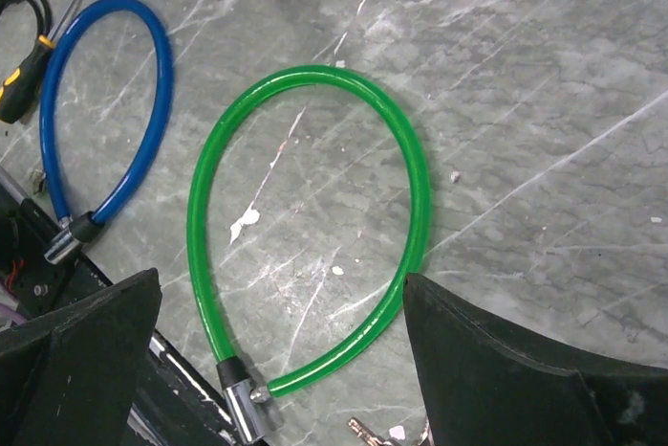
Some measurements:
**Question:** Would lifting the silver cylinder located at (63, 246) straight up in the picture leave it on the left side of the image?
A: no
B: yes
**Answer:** B

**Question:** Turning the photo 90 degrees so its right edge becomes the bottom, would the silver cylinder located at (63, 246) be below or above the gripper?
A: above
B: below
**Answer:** A

